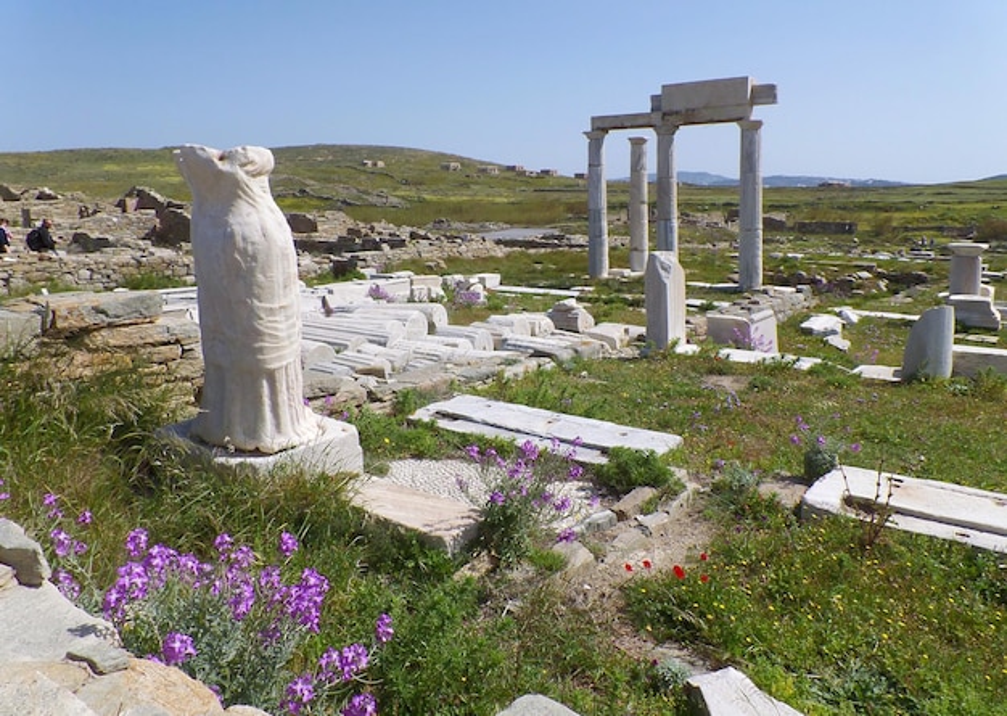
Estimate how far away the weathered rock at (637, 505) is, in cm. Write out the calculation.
Endpoints: (618, 519), (656, 489)
Actual size ≈ 34.7 cm
Size in the image = √((656 - 618)² + (519 - 489)²) = 48 px
Focal length ≈ 820 px
Depth = focal length × actual size / size in the image = 820 × 34.7 / 48 = 592.8 cm
